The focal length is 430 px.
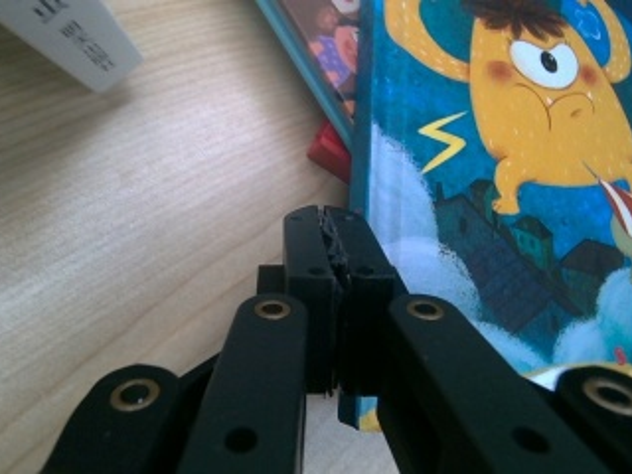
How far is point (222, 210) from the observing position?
0.12 metres

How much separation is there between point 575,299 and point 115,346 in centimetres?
13.3

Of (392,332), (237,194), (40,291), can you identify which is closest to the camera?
(392,332)

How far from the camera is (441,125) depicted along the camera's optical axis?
5.00 inches

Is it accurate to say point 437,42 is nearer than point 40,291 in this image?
No

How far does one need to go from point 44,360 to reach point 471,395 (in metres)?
0.09

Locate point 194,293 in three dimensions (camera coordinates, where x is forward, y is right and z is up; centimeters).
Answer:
(11.3, -3.3, -1.5)

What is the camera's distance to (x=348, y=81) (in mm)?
125

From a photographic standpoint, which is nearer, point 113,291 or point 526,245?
point 113,291

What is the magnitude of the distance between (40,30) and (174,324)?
0.234 feet

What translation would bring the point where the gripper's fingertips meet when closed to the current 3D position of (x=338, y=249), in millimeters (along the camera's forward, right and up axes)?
(-23, 5, -1)

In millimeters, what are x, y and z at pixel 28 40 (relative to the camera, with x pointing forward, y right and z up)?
(74, -53, 36)

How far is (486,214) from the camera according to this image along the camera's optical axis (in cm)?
12.7

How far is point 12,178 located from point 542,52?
0.17 metres

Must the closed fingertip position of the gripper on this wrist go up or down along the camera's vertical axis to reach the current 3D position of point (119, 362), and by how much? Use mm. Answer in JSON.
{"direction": "down", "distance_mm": 29}

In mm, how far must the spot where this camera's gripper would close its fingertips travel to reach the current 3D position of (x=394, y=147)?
34

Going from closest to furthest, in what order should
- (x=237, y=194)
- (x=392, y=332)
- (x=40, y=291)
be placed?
(x=392, y=332)
(x=40, y=291)
(x=237, y=194)

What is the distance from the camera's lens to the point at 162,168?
0.12 m

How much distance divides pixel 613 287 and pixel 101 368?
6.10 inches

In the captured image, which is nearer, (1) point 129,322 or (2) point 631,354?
(1) point 129,322

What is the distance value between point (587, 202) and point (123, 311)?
14.9 centimetres

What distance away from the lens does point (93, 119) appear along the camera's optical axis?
0.363 feet

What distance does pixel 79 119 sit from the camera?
0.11 m

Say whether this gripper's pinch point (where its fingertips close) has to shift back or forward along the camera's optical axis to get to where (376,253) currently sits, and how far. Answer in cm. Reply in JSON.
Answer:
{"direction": "back", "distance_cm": 2.6}

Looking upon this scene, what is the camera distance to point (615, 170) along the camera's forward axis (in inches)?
6.35

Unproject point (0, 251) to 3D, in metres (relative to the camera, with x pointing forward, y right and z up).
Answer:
(0.094, -0.074, -0.004)

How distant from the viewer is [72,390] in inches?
3.75
